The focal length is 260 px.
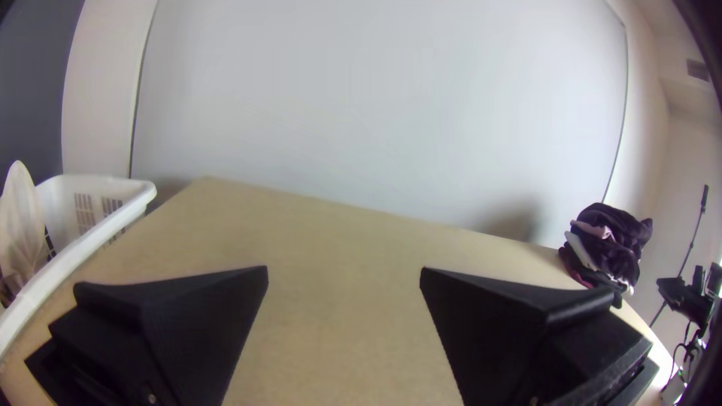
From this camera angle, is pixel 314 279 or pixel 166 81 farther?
pixel 166 81

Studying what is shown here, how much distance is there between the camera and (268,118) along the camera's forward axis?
1.956 feet

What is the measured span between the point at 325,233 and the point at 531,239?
2.737 ft

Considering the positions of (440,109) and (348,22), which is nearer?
(348,22)

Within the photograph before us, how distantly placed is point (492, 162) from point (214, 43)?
2.753ft

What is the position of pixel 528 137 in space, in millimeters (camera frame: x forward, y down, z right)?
(639, -219, 580)

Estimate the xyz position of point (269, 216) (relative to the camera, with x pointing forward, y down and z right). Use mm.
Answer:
(417, 13, -121)

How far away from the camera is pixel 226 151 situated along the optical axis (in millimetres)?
622

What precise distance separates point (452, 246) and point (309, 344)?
0.368 m

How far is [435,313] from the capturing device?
9.0 centimetres

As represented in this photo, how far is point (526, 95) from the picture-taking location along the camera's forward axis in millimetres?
584

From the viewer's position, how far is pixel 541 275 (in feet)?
1.460

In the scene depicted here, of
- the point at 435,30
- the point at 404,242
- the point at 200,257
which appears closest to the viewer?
the point at 200,257

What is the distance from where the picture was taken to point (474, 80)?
1.876 ft

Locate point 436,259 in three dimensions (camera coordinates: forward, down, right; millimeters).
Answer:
(419, 87, 161)

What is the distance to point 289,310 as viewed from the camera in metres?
0.243

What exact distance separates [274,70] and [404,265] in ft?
1.706

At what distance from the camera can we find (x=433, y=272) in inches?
3.72

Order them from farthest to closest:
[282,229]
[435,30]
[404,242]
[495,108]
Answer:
1. [495,108]
2. [435,30]
3. [404,242]
4. [282,229]

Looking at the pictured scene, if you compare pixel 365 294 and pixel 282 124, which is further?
pixel 282 124

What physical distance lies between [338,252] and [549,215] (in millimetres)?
876

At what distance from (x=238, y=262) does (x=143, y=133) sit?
0.627m

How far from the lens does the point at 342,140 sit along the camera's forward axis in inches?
24.75
